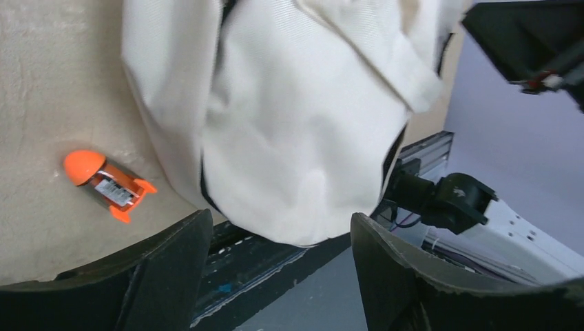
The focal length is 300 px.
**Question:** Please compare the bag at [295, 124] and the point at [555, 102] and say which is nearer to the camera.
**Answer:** The bag at [295, 124] sits closer.

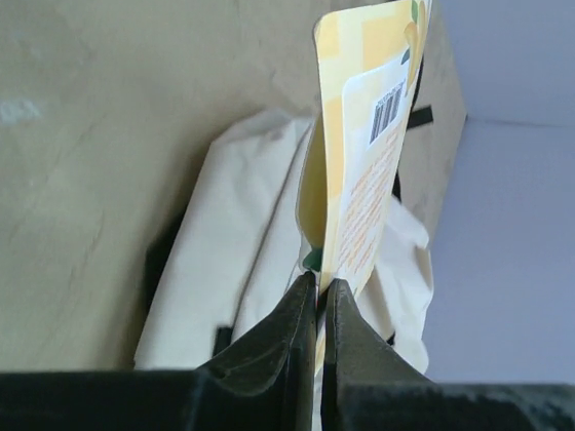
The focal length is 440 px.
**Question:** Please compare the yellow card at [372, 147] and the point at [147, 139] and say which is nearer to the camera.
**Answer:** The yellow card at [372, 147] sits closer.

